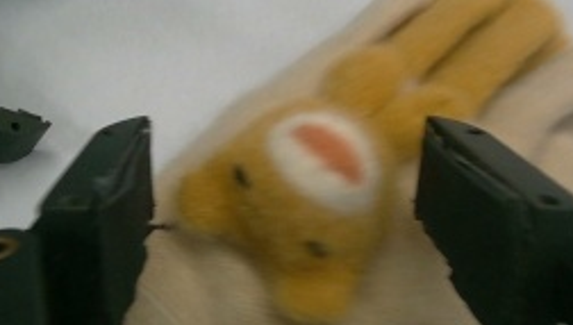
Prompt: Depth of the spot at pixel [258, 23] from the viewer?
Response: Roughly 19.7 cm from the viewpoint.

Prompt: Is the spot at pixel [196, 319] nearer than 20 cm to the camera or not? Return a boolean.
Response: true

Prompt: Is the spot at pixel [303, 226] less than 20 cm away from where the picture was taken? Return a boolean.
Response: true

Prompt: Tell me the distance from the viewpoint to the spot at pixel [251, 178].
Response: Estimated at 11.1 cm.

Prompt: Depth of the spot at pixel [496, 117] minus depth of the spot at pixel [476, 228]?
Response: 6.5 cm.

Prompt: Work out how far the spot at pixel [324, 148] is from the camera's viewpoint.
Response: The spot at pixel [324, 148] sits about 12.1 cm away.

